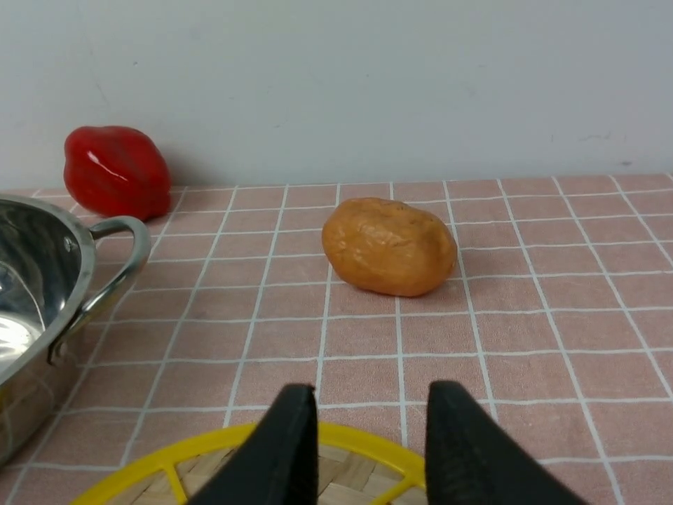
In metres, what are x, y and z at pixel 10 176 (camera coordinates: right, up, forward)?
(-0.319, 0.074, 0.634)

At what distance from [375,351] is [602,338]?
0.134 metres

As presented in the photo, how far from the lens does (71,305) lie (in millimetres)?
324

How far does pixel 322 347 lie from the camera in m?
0.391

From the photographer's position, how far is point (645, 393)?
1.095ft

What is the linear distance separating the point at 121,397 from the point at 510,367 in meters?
0.224

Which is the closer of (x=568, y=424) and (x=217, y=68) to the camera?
(x=568, y=424)

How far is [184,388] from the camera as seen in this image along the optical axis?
0.371 m

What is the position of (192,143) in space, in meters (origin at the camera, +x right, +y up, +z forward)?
(-0.133, 0.101, 0.594)

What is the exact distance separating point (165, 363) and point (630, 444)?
0.863 feet

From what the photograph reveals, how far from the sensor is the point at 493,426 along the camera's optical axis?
0.313 feet

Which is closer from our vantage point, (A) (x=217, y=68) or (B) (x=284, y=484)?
(B) (x=284, y=484)

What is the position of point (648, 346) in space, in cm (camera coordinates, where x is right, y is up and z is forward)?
(18.0, -5.4, 36.4)

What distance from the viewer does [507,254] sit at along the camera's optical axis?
0.462 meters

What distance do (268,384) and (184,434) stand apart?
0.055 metres

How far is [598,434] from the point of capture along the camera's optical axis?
31.2 centimetres

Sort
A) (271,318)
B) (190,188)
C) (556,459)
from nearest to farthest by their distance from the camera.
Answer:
(556,459)
(271,318)
(190,188)

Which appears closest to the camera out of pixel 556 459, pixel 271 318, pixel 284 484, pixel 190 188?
pixel 284 484

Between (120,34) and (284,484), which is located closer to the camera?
(284,484)

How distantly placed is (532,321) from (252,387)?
176 millimetres

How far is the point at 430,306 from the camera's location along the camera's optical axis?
0.414m

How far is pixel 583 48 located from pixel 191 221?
35.4cm

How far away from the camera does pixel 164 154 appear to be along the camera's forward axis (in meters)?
0.603
